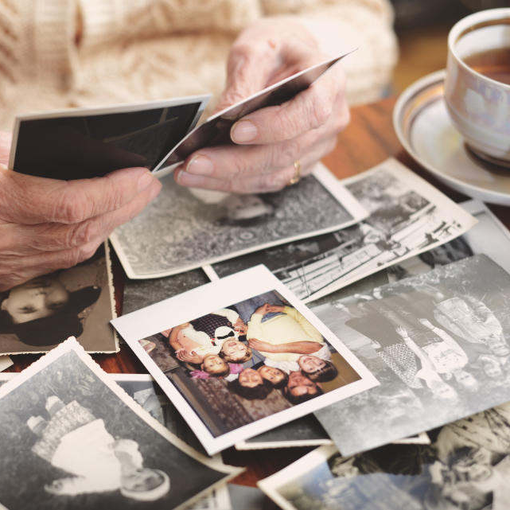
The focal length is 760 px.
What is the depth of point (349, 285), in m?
0.402
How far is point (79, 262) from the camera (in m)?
0.415
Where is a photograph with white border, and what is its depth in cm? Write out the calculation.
Pixel: (243, 356)
Edges: (118, 332), (376, 383)
Apparent size = √((376 − 118)² + (383 − 332)²) = 263 px
Physical size ≈ 12.6 cm
Depth = focal length × physical size ÷ apparent size = 760 × 12.6 ÷ 263 = 36.4 cm
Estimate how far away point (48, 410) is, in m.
0.346
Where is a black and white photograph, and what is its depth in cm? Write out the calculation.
Pixel: (367, 239)
Edges: (219, 275), (449, 199)
Apparent size = √((449 − 219)² + (275 − 199)²) = 242 px
Physical size ≈ 13.6 cm
Depth = focal length × physical size ÷ apparent size = 760 × 13.6 ÷ 242 = 42.7 cm
